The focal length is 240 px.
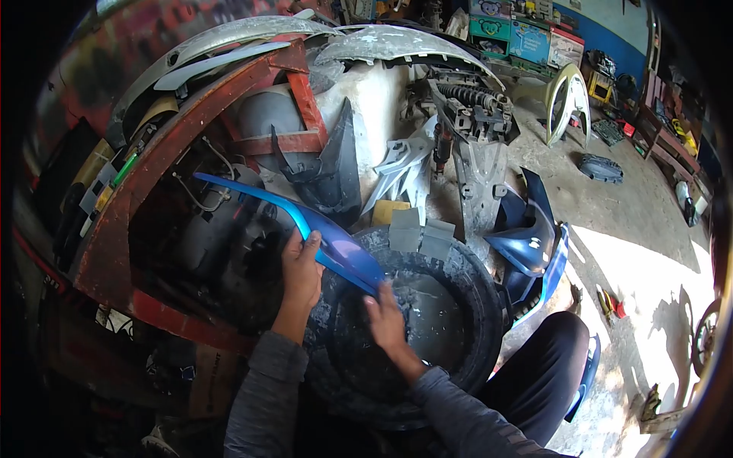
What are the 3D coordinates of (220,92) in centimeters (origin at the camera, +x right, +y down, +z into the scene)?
(-30.9, -29.6, 33.9)

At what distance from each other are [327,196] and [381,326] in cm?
54.7

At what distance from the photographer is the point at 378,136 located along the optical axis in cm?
88.6

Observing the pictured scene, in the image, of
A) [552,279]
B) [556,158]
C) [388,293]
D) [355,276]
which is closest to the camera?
[355,276]

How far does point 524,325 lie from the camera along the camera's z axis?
0.610 meters

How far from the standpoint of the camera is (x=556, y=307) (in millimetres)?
608

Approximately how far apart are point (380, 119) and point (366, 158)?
0.172 metres

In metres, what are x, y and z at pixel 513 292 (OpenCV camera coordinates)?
(0.432, 0.168, 0.603)

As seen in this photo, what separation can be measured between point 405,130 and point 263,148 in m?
0.711

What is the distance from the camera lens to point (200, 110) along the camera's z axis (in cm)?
31.2

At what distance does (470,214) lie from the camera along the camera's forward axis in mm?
692

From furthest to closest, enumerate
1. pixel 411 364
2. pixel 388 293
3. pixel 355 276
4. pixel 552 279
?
pixel 552 279 → pixel 388 293 → pixel 355 276 → pixel 411 364

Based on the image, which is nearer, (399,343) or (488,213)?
(399,343)

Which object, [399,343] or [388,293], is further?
[388,293]

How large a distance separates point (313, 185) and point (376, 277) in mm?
457

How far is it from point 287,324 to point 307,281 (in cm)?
6.9

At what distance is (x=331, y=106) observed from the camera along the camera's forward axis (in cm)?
72.4

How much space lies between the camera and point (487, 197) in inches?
25.59

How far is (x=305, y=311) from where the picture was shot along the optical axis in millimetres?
325

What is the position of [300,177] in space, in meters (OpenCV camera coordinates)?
(-0.220, -0.185, 0.700)

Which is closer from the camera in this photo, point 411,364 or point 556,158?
point 411,364

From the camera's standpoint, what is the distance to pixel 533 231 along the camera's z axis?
609 mm

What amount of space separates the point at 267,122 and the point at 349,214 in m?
0.533
